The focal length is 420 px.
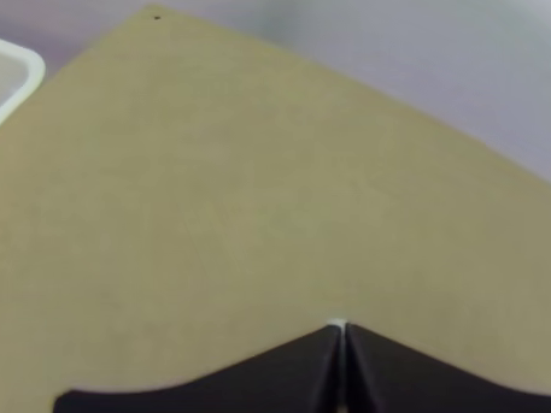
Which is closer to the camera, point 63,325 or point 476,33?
point 63,325

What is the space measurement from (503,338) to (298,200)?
0.599 ft

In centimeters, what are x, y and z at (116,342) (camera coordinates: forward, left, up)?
(20.1, 8.6, -7.0)

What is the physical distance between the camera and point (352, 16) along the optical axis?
439 millimetres

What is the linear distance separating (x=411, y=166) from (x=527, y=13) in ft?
0.78

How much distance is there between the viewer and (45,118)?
0.28 metres

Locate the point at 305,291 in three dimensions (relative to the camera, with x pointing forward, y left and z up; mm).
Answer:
(248, -18, -52)

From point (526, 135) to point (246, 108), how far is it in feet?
1.21

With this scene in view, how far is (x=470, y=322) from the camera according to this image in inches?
10.36

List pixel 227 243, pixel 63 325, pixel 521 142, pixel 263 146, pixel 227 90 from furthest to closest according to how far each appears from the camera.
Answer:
pixel 521 142 → pixel 227 90 → pixel 263 146 → pixel 227 243 → pixel 63 325

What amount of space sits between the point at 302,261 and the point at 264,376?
0.20 m

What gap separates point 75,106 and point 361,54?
32.9 centimetres

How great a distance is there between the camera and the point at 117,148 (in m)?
0.28

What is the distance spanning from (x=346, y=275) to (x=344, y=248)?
20mm

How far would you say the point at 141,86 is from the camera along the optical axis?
1.061 feet

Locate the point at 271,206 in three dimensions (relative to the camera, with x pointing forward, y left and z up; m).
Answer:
(0.282, 0.003, 0.000)

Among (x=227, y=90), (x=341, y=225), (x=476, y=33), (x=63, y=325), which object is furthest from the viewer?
(x=476, y=33)

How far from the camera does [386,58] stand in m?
0.46

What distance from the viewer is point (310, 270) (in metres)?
0.26

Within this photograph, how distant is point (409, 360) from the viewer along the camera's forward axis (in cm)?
6.9

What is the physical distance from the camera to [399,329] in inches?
9.70

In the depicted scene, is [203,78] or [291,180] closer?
[291,180]

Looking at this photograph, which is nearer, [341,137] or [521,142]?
[341,137]
